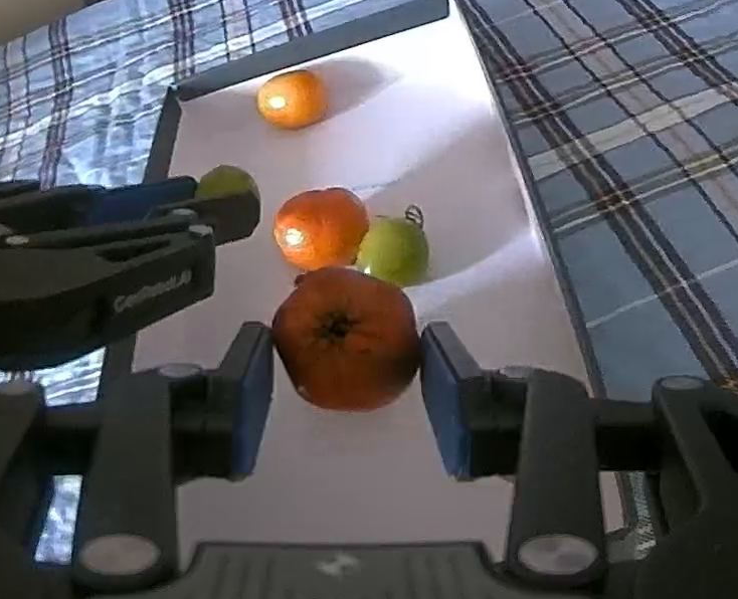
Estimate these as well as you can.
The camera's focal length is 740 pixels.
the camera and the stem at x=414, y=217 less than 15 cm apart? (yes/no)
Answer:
No.
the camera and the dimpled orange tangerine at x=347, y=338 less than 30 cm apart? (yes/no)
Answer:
Yes.
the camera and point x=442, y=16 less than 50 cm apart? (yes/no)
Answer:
Yes.
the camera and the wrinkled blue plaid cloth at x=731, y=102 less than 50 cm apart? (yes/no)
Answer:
Yes.
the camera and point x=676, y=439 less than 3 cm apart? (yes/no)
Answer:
No.
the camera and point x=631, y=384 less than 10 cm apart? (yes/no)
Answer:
No.
